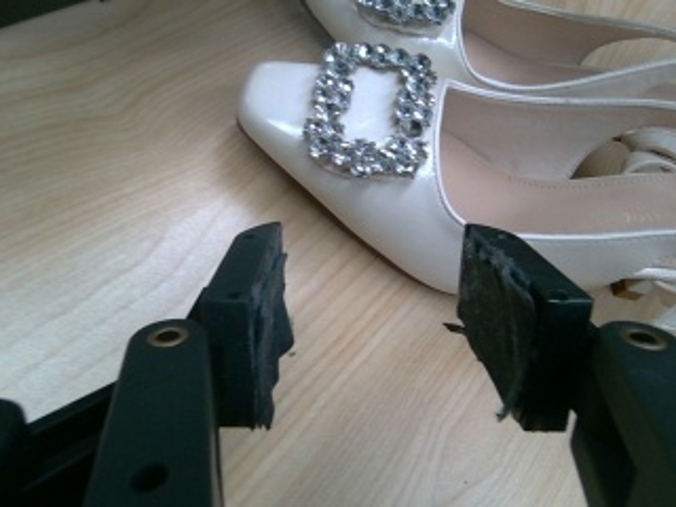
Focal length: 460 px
<question>Rotate the picture 270 degrees clockwise. Does the shoe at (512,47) end up above or below the jewelled buckle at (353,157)?
(A) below
(B) above</question>
<answer>B</answer>
<question>Sliding the shoe straight sideways out of the frame, which way is the longer trip, left or right?
(A) left
(B) right</question>
<answer>A</answer>
<question>If a lamp at the camera lit two equally pale objects, which would get more light, the shoe or the jewelled buckle?
(A) the jewelled buckle
(B) the shoe</question>
<answer>A</answer>
<question>Would it be a mistake to say the jewelled buckle is farther from the camera than the shoe?
(A) yes
(B) no</question>
<answer>A</answer>
